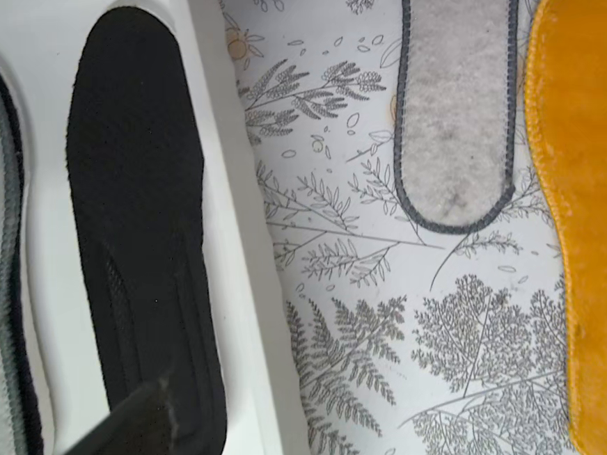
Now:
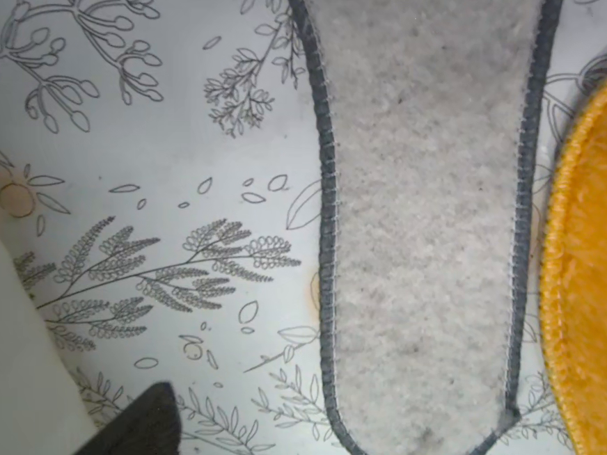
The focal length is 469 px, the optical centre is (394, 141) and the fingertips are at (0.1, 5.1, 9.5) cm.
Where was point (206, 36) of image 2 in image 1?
out of view
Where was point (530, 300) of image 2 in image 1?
[519, 113]
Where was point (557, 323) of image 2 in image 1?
[535, 121]
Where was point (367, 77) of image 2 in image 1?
out of view
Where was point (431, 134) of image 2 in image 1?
[461, 1]
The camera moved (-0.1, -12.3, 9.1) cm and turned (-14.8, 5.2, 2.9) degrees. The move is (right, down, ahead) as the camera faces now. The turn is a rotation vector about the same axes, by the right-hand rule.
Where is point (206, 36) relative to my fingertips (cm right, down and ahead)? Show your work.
In image 1: out of view, so can't triangulate
Estimated depth ≈ 12.6 cm
Right of the camera ≈ -5.1 cm
Down from the camera ≈ -2.6 cm
Offset = (right, down, depth) - fingertips = (-5.1, -2.6, 12.6) - (0.1, 5.1, 9.5) = (-5.2, -7.7, 3.1) cm
Would the fingertips close on that exact spot? no
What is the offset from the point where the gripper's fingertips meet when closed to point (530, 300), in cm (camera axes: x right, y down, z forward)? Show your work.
In image 1: (519, 113)
Lens distortion: small
Without the rotation = (519, 113) rotated by (14.8, -5.2, -2.9) degrees = (475, -17)
Parallax in y = -17 - 300 = -317 px
Pixels from centre = -17 - 141 = -158 px
Depth = (focal length * move down - pixels from centre * move ahead) / parallax = (469 * (-12.3) - (-158) * 9.1) / (-317) = (-5768.7 - (-1437.8)) / (-317) = -4330.9 / (-317) = 13.7 cm
Right of the camera ≈ 4.0 cm
Down from the camera ≈ 4.4 cm
Offset = (right, down, depth) - fingertips = (4.0, 4.4, 13.7) - (0.1, 5.1, 9.5) = (3.9, -0.7, 4.2) cm
Would the fingertips close on that exact spot? no
